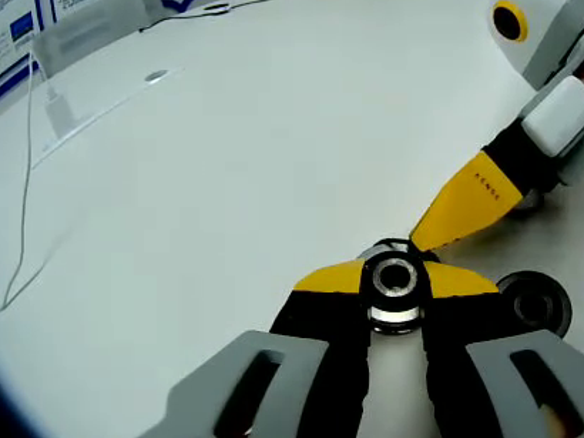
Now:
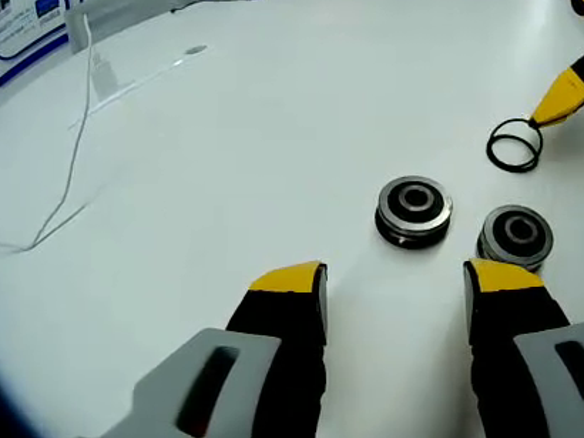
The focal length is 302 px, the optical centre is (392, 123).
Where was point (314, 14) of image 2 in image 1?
[281, 28]
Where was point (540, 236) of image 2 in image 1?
[556, 310]
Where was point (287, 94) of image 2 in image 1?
[244, 129]
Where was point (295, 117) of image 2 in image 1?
[252, 159]
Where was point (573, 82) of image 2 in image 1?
moved
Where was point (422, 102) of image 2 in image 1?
[400, 130]
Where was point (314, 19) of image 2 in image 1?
[281, 33]
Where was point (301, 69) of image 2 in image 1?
[262, 95]
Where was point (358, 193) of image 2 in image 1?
[325, 261]
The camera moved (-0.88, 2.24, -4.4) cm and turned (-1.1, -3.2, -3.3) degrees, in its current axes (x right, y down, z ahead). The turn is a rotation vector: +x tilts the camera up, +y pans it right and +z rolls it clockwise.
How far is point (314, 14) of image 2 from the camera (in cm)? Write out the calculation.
Match in image 1: (281, 28)
Lens distortion: too large to triangulate
Depth by eye: about 56.9 cm
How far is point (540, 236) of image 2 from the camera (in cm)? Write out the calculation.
Match in image 1: (556, 310)
Lens distortion: too large to triangulate
Depth by eye: about 14.1 cm
